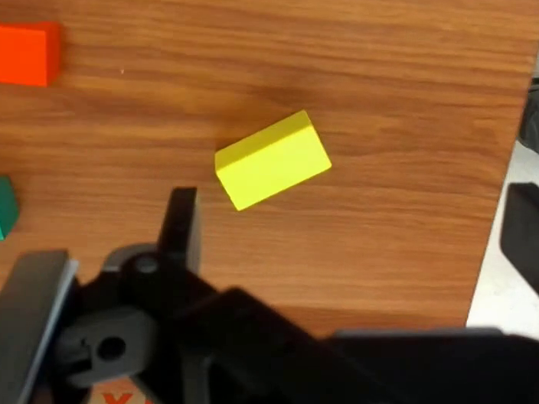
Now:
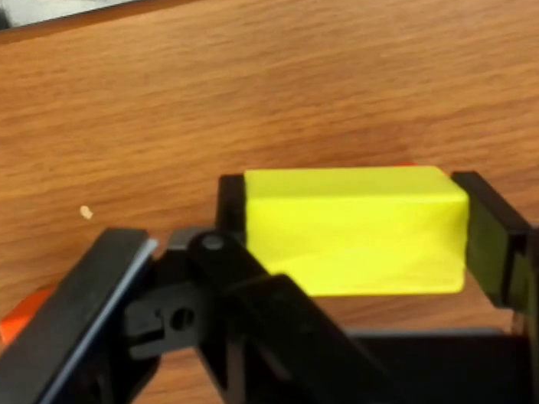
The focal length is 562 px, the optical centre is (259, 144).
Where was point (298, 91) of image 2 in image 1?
out of view
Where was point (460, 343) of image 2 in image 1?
on the gripper
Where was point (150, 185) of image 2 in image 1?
out of view
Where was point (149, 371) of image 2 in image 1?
on the gripper
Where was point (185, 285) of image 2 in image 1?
on the gripper
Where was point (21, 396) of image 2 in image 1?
on the gripper
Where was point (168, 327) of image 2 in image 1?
on the gripper
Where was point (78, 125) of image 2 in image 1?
out of view
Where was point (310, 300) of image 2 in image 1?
on the gripper
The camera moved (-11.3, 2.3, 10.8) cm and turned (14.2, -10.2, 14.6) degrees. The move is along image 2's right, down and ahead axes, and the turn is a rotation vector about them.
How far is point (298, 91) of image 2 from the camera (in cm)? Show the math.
Match in image 1: out of view, so can't triangulate
Depth by eye ≈ 21.3 cm
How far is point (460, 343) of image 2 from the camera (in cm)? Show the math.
Match in image 1: it moves with the camera, so can't triangulate
Depth by eye ≈ 9.4 cm
